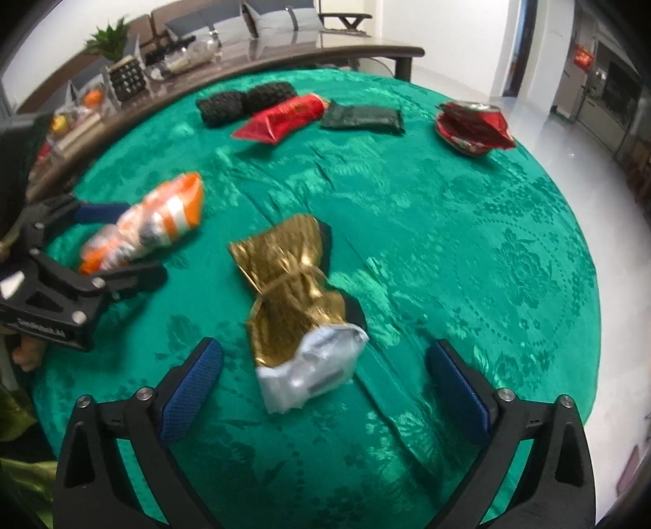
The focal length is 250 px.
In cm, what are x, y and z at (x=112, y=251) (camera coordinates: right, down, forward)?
(-13.6, -1.2, 12.1)

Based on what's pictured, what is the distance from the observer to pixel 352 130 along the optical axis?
0.732ft

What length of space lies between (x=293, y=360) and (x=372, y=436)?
51 millimetres

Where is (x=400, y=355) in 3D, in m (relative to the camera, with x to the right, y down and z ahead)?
(0.036, 0.039, 0.107)

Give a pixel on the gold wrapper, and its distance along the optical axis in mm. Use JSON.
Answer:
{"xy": [296, 293], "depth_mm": 97}

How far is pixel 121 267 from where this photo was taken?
0.109 meters

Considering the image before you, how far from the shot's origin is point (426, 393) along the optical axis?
0.313ft

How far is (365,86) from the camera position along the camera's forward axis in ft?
1.028

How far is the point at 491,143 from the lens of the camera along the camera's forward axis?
0.176 m

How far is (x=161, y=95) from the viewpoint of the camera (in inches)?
13.44

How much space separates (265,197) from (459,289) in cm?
14.0

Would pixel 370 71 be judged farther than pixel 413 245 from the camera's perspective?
Yes

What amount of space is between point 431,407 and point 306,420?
56mm

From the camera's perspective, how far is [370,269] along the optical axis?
0.135 m

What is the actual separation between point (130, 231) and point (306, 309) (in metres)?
0.132

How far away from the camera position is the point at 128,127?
310mm

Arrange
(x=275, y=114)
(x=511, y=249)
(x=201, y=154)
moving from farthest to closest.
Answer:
(x=201, y=154), (x=275, y=114), (x=511, y=249)

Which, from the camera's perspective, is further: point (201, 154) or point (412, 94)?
point (412, 94)
